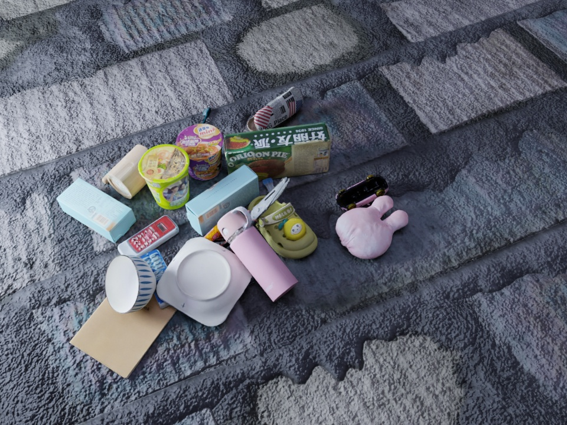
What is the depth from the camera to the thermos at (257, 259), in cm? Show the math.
Opposite edges: (227, 212), (285, 293)
Actual size parallel to the image plane ≈ 20.1 cm
Apparent size = √((285 − 227)² + (293 − 212)²) = 100 px
Focal length ≈ 540 px
Depth = focal length × actual size / apparent size = 540 × 20.1 / 100 = 108.5 cm
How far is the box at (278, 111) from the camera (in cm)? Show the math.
Opposite edges: (247, 130), (301, 93)
Actual size parallel to the image plane ≈ 16.4 cm
Apparent size = √((301 − 247)² + (130 − 93)²) = 65 px
Depth = focal length × actual size / apparent size = 540 × 16.4 / 65 = 136.2 cm
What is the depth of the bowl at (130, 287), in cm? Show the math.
Opposite edges: (126, 255), (126, 313)
Actual size parallel to the image plane ≈ 11.6 cm
Apparent size = 313 − 255 = 58 px
Depth = focal length × actual size / apparent size = 540 × 11.6 / 58 = 108.0 cm
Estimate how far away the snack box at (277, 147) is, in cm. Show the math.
Opposite edges: (225, 158), (331, 146)
Actual size parallel to the image plane ≈ 24.7 cm
Apparent size = √((331 − 225)² + (158 − 146)²) = 107 px
Depth = focal length × actual size / apparent size = 540 × 24.7 / 107 = 124.7 cm
